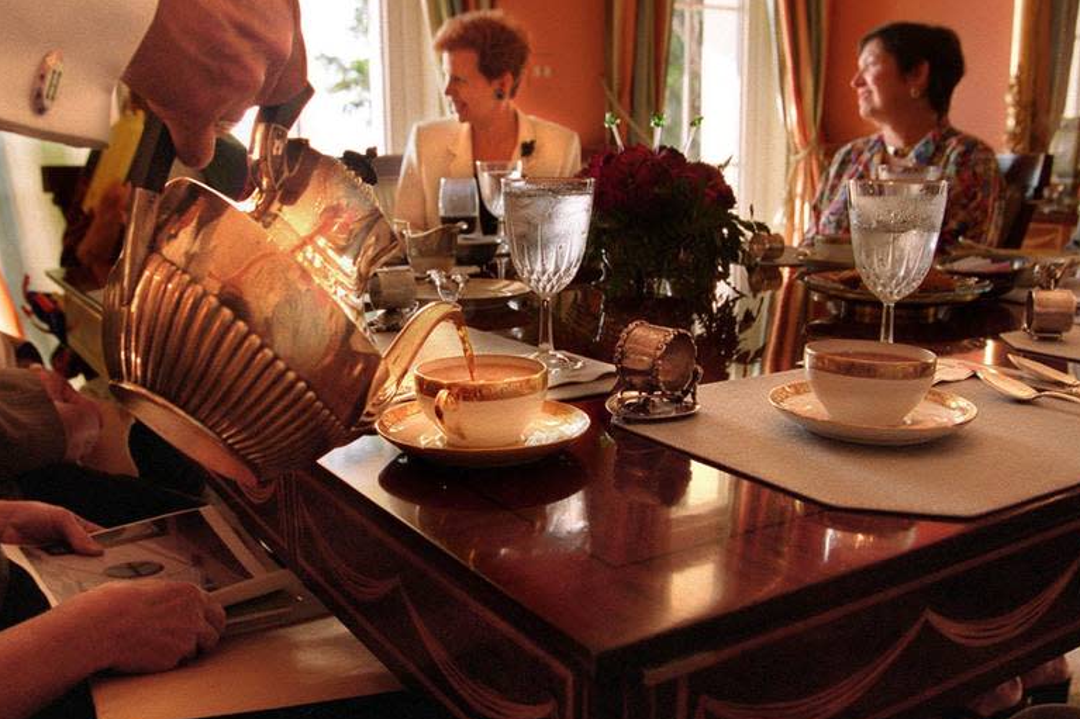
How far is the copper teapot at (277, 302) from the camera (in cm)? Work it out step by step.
Opposite edges: (262, 122), (262, 481)
Actual size ≈ 20.1 cm
Size in pixels = 481 - 122 = 359 px
Focal length ≈ 990 px
Depth = focal length * actual size / size in pixels = 990 * 20.1 / 359 = 55.4 cm
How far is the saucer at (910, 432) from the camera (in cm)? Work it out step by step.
Opposite edges: (771, 405), (977, 415)
Actual size ≈ 18.3 cm
Size in pixels = sqrt((977 - 771)^2 + (415 - 405)^2) = 206 px
Depth = focal length * actual size / size in pixels = 990 * 18.3 / 206 = 87.9 cm
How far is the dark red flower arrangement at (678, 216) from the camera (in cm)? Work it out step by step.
Opposite edges: (591, 224), (751, 224)
Actual size ≈ 26.0 cm
Size in pixels = 751 - 591 = 160 px
Depth = focal length * actual size / size in pixels = 990 * 26.0 / 160 = 160.9 cm
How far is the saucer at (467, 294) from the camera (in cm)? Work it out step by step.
Opposite edges: (416, 289), (530, 294)
Actual size ≈ 19.9 cm
Size in pixels = sqrt((530 - 416)^2 + (294 - 289)^2) = 114 px
Depth = focal length * actual size / size in pixels = 990 * 19.9 / 114 = 172.8 cm
